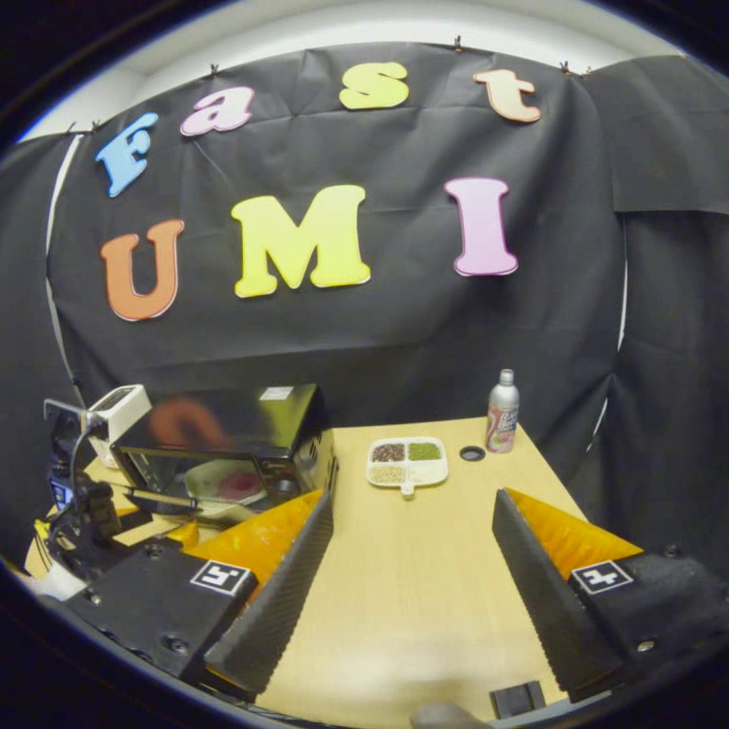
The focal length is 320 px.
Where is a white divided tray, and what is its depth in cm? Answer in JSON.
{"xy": [403, 474], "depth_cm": 58.8}
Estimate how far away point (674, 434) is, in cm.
60.5
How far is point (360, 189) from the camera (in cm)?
64.2
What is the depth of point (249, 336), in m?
0.715
